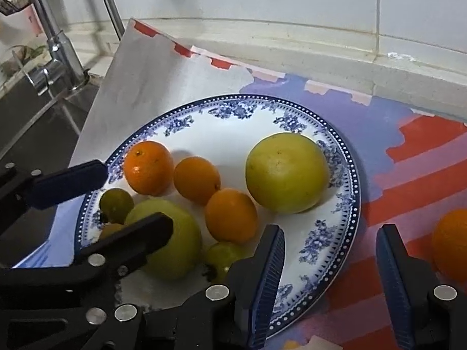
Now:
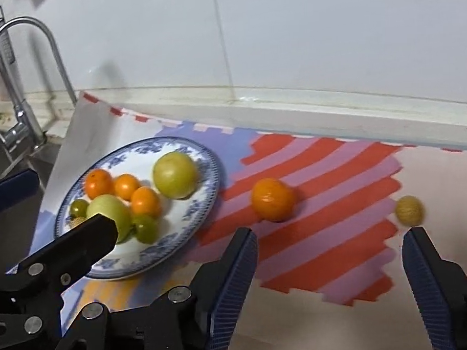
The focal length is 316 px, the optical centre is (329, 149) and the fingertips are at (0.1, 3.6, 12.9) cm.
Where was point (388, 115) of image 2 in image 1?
out of view
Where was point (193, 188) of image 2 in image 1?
[317, 200]
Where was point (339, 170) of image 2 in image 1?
out of view
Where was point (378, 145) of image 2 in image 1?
out of view
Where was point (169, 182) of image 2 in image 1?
[280, 189]
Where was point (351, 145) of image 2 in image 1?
out of view
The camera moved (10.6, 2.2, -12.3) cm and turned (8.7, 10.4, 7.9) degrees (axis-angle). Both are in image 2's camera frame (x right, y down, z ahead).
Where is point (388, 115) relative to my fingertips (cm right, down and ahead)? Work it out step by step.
In image 1: out of view, so can't triangulate
Estimated depth ≈ 34.1 cm
Right of the camera = (x - centre x) × depth / focal length = (388 - 329) × 34.1 / 316 = 6.4 cm
Down from the camera = (y - centre y) × depth / focal length = (115 - 149) × 34.1 / 316 = -3.7 cm
Offset = (right, down, depth) - fingertips = (6.4, -3.7, 34.1) - (0.1, 3.6, 12.9) = (6.3, -7.3, 21.2) cm
Is that point where the fingertips would close? no
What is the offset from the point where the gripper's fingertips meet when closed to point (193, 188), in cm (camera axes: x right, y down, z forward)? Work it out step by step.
In image 1: (317, 200)
Lens distortion: too large to triangulate
Estimated depth ≈ 30.3 cm
Right of the camera ≈ -14.0 cm
Down from the camera ≈ 4.1 cm
Offset = (right, down, depth) - fingertips = (-14.0, 4.1, 30.3) - (0.1, 3.6, 12.9) = (-14.1, 0.5, 17.4) cm
Is that point where the fingertips would close? no
